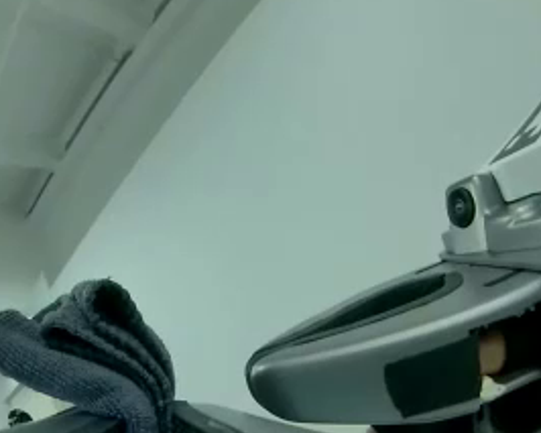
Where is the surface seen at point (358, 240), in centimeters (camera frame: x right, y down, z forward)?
(37.4, 9.7, 136.8)

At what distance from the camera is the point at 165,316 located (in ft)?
5.626

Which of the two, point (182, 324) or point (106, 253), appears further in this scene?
point (106, 253)

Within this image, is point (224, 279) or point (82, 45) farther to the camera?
point (82, 45)

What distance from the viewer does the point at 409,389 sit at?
0.283ft

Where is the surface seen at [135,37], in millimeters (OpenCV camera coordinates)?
(-897, -1389, 2023)

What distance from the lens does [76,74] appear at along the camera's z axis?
2091 millimetres

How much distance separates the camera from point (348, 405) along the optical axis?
0.094m

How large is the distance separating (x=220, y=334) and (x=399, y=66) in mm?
1516

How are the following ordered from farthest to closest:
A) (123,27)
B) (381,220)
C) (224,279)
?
(123,27) → (224,279) → (381,220)

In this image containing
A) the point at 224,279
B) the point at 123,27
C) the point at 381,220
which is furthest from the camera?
the point at 123,27

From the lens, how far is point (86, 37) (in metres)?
1.917

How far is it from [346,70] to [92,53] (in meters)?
1.926

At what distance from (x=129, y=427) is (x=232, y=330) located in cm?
158.3

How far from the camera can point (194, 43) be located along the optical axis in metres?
2.023

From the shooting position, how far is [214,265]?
1.616 m

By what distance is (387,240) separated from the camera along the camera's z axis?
51.97 inches

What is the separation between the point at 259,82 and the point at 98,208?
5.514 ft

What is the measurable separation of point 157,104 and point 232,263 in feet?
4.455

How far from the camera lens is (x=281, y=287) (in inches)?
58.20

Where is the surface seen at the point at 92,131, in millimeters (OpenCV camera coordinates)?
(-1480, -805, 2342)

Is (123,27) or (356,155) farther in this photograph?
(123,27)

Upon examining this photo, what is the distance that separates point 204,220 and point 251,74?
2.665 feet
